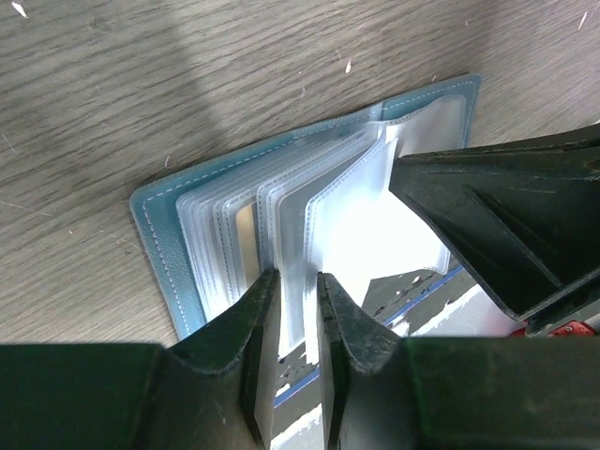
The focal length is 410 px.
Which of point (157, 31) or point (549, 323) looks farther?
point (549, 323)

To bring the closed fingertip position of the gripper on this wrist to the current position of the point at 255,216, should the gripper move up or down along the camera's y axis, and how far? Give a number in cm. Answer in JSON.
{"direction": "up", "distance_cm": 2.2}

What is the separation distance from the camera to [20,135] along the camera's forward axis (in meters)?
0.096

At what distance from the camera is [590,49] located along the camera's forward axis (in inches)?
9.16

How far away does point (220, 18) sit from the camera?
10.7cm

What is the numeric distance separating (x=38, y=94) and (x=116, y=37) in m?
0.022

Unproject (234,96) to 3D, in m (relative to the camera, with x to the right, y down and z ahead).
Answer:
(-0.020, -0.039, 0.123)

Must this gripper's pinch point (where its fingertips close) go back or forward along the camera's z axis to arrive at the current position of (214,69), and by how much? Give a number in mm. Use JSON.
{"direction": "back", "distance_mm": 35}

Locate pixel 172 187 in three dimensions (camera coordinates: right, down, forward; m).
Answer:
(-0.040, -0.012, 0.126)

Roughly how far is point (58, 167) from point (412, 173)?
125mm

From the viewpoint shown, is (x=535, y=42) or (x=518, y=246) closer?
(x=518, y=246)

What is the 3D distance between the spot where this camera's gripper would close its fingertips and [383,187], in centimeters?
5.6

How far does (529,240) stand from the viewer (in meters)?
0.146

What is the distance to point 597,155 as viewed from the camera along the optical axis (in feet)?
0.409

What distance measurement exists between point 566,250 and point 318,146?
0.096 metres

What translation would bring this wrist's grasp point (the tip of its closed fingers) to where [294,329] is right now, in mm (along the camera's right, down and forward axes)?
(-1, 25, 21)

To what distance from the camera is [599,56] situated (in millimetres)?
244

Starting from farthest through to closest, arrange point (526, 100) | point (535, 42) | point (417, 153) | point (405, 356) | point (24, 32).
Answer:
point (526, 100)
point (535, 42)
point (417, 153)
point (24, 32)
point (405, 356)

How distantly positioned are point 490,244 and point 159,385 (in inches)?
5.93

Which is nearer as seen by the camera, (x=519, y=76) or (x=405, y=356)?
(x=405, y=356)

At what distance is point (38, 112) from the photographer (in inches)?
3.77

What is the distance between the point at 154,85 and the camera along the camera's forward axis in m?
0.107

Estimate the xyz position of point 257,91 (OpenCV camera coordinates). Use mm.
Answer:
(-13, -41, 126)

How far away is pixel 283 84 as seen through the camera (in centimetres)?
13.0

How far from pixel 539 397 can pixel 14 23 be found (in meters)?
0.110

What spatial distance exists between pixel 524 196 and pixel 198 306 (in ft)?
0.421

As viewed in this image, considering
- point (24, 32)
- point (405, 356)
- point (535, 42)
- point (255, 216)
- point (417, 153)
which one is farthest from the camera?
point (535, 42)
